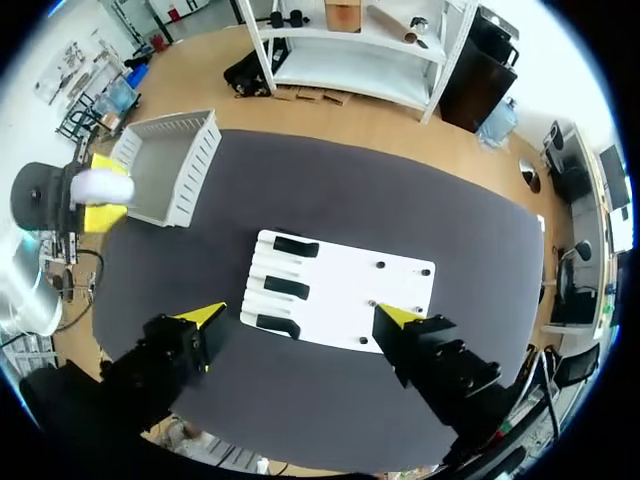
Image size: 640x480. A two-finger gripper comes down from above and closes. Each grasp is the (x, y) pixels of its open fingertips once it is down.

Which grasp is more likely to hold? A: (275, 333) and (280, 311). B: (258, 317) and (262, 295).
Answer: A

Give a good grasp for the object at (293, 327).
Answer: [[277, 335], [284, 309]]

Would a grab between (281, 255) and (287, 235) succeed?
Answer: Yes

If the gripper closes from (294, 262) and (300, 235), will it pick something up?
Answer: Yes

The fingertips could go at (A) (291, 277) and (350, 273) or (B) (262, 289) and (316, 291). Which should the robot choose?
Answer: B

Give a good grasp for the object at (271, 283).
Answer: [[285, 300], [292, 272]]

